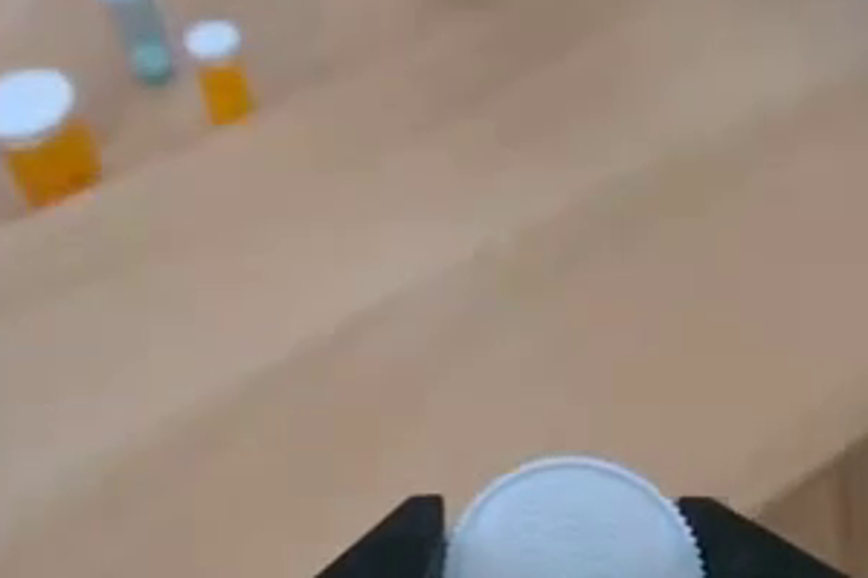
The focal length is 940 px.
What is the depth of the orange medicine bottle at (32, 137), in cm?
41.8
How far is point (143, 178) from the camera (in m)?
0.29
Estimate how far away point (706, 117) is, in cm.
30.5
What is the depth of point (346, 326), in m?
0.26
